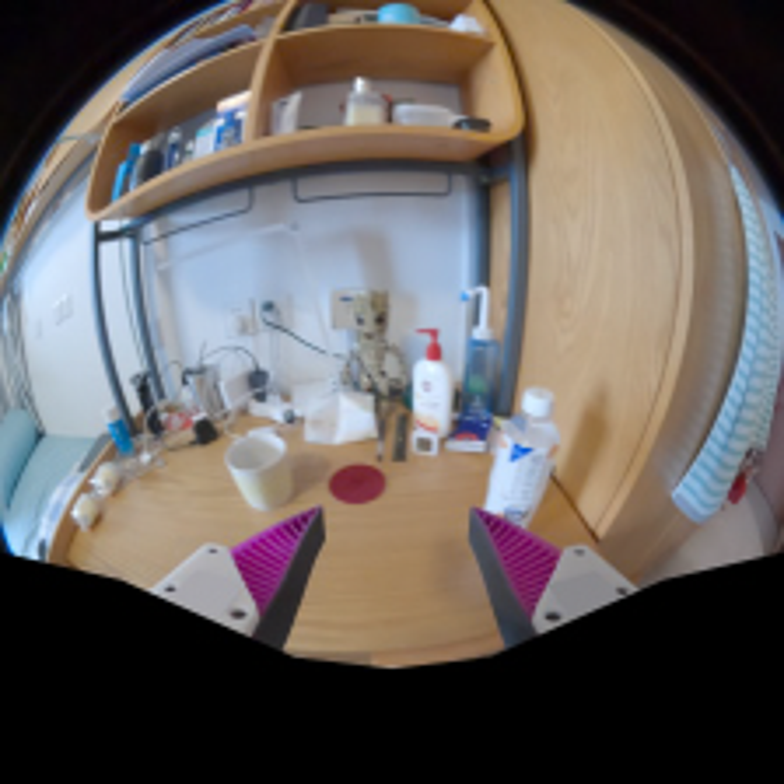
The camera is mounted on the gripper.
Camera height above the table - 33.0 cm
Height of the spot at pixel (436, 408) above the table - 6.3 cm
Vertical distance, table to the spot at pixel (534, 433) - 17.5 cm
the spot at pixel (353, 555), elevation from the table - 0.0 cm
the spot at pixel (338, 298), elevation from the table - 22.3 cm
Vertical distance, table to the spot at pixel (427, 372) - 12.5 cm
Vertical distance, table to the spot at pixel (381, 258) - 29.9 cm
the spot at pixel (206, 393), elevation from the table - 7.9 cm
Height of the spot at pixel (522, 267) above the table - 29.9 cm
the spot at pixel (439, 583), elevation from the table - 0.0 cm
